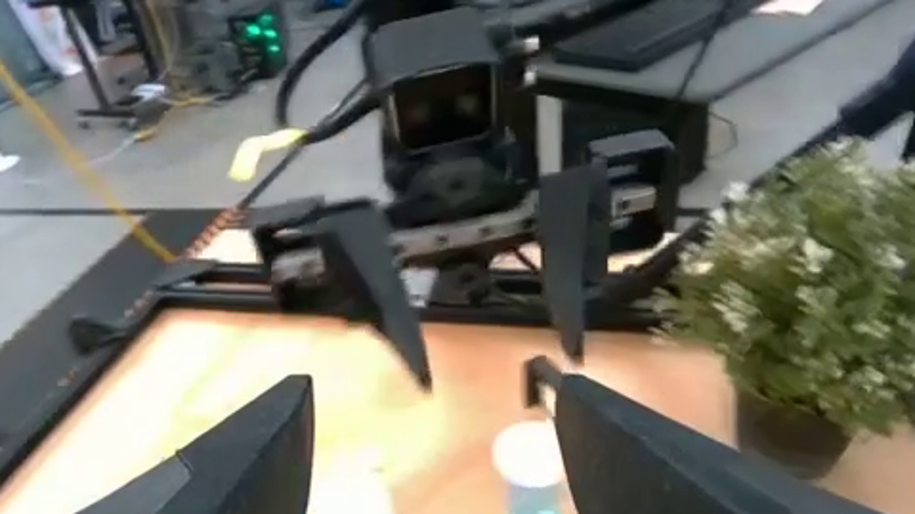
The white cap at (x=528, y=465): lateral and vertical shift needed to align the TCP? [m] Answer: 0.04 m right / 0.09 m down
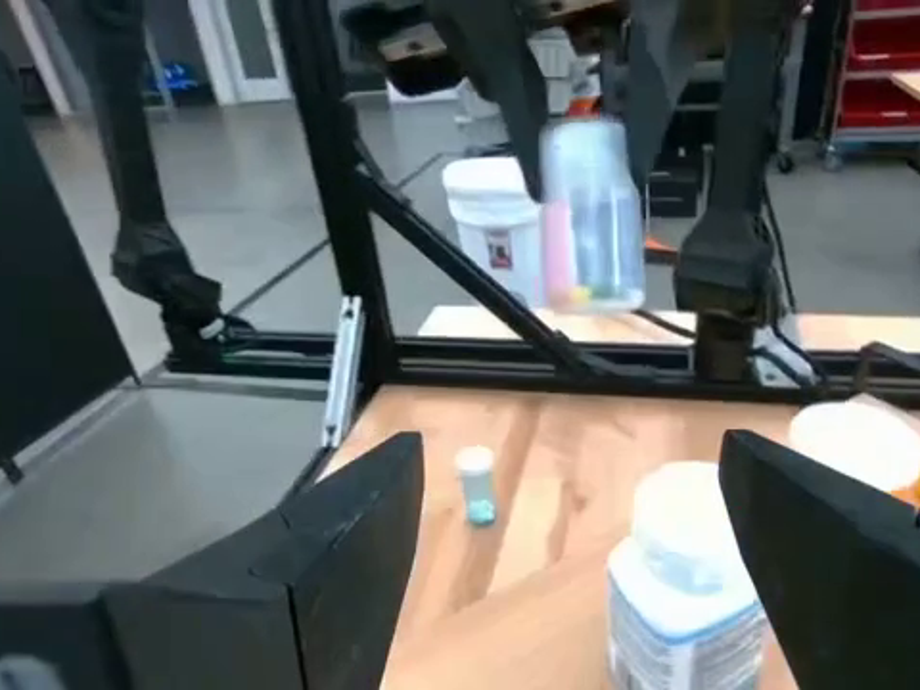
The white bottle at (x=689, y=623): lateral and vertical shift needed to align the TCP? [m] Answer: 0.04 m right / 0.08 m down
